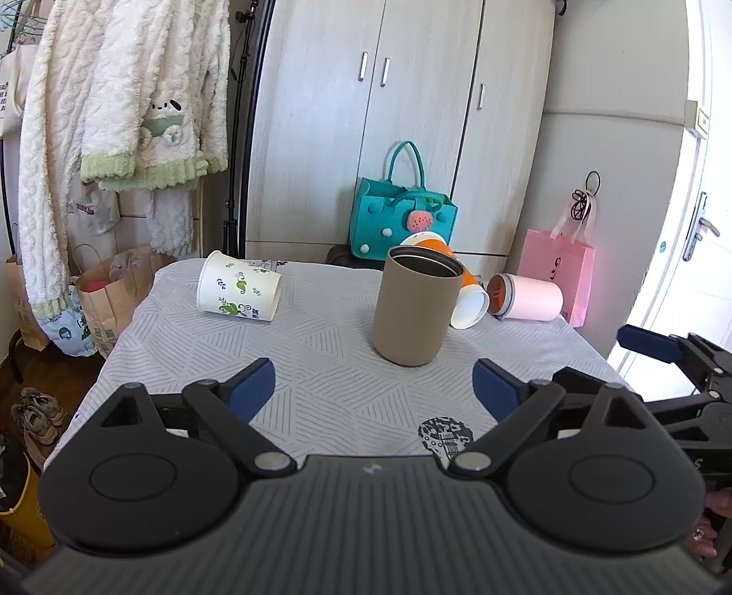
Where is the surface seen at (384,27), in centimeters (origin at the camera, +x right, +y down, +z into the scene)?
(4.4, -79.9, 85.0)

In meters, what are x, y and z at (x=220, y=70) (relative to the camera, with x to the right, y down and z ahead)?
(-0.415, -0.588, 0.745)

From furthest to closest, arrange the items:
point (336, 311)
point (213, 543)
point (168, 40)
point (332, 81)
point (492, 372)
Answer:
point (332, 81) > point (168, 40) > point (336, 311) > point (492, 372) > point (213, 543)

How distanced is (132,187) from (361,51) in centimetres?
75.5

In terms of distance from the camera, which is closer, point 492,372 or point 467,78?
point 492,372

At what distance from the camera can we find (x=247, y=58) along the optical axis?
38.75 inches

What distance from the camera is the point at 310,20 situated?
78.8 cm

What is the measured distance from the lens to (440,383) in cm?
31.3

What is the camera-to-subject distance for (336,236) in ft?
3.678

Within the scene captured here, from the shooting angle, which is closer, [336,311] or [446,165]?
[336,311]

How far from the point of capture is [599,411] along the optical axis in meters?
0.072

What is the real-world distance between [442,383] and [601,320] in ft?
2.749

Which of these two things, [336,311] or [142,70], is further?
[142,70]

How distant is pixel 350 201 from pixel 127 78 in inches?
30.47

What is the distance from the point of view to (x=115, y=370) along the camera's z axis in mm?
228

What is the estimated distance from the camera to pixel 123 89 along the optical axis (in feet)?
1.373

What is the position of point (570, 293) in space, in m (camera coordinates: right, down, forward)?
(0.615, 0.033, 0.922)

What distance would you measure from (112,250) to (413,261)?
129.1 centimetres

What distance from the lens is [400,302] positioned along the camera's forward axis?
0.995ft

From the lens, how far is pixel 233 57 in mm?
990

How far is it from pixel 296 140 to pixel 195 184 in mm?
345

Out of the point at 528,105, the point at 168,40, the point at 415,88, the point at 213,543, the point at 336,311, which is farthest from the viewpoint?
the point at 528,105

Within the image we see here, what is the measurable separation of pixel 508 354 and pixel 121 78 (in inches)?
30.18
